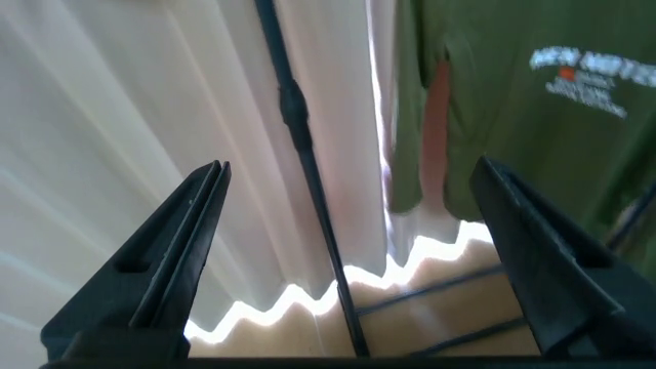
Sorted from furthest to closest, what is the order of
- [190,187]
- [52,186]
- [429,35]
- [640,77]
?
[52,186], [429,35], [640,77], [190,187]

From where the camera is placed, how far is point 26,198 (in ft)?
1.985

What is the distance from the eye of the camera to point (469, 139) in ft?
1.840

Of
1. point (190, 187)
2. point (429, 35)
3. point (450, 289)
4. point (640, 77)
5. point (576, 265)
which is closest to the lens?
point (576, 265)

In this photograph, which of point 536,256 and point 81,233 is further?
point 81,233

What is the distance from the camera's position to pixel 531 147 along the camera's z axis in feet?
1.645

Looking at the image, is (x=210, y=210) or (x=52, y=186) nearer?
(x=210, y=210)

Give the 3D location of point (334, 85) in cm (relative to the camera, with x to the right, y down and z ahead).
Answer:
(1.8, -18.5, 63.4)

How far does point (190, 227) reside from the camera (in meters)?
0.120

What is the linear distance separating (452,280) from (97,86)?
1.019m

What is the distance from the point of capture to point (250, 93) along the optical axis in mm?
577

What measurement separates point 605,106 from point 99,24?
2.128 feet

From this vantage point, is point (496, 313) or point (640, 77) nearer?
point (640, 77)

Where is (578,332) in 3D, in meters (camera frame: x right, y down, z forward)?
(0.072, 0.042, 0.096)

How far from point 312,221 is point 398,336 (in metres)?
0.437

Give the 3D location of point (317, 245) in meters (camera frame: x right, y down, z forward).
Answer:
(-0.021, 0.170, 0.950)

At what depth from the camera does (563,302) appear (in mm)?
101

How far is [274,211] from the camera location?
81.3cm

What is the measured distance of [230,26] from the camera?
0.501 meters

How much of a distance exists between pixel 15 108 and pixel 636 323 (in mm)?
706

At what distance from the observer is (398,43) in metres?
0.507

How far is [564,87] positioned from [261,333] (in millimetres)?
1009

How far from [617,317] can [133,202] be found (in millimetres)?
774
